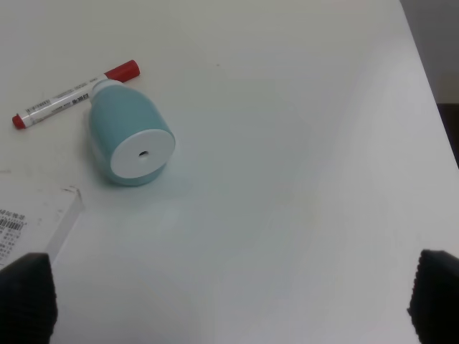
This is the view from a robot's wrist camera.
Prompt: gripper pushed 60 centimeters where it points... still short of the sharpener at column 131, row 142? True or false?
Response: false

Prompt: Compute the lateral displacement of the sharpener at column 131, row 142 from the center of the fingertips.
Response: 0.078 meters left

